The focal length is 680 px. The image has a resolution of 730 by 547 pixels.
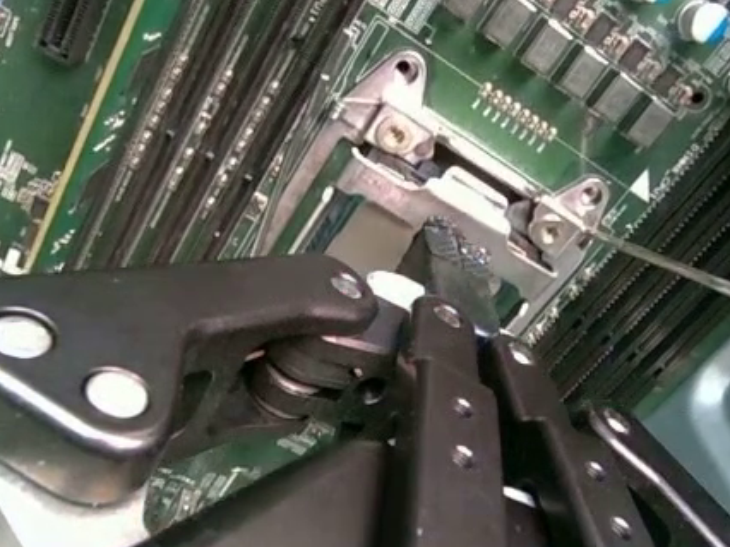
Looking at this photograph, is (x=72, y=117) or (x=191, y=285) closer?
(x=191, y=285)

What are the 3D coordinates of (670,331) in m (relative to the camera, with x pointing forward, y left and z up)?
(0.188, -0.086, -0.016)

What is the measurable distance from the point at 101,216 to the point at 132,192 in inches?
0.42

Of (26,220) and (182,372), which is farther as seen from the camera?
(26,220)

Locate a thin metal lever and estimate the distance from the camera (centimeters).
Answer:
(717, 283), 12.7 centimeters

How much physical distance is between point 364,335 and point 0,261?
0.396 feet

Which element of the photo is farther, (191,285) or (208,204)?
(208,204)

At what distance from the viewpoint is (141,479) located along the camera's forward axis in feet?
0.227

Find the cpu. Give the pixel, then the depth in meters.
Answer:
(475, 196), 0.162 meters

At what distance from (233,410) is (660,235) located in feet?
0.401

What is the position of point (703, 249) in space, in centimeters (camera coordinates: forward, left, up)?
(17.7, -9.0, 0.6)

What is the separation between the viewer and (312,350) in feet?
0.352

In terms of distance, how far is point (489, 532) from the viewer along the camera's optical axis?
7.0 cm

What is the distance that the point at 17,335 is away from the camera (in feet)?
0.229

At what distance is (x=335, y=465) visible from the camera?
7.9 cm

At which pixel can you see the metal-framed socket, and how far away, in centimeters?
(394, 132), 16.0 centimeters

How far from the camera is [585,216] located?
172mm

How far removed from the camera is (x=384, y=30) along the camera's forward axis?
0.155 m

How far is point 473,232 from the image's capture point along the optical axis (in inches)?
6.52

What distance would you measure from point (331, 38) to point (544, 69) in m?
0.048
